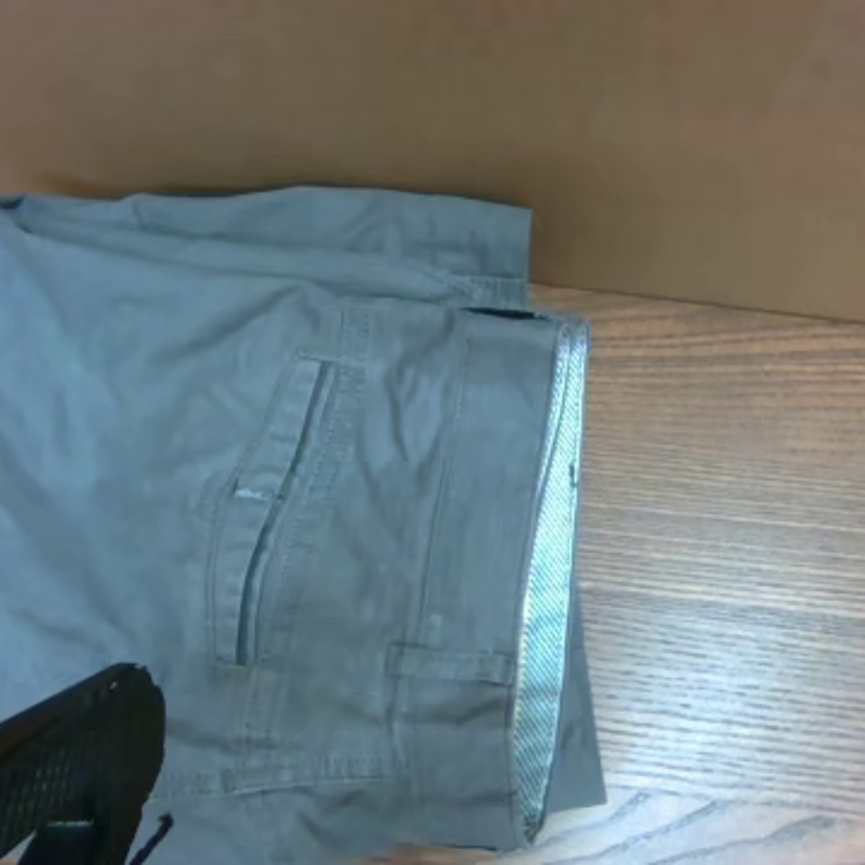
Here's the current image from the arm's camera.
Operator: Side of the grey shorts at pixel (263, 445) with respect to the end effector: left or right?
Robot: Left.
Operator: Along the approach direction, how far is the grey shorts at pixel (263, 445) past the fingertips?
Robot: 8.6 inches.
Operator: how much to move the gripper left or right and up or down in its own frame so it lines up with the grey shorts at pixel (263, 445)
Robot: 4.5 inches left and 2.9 inches down.
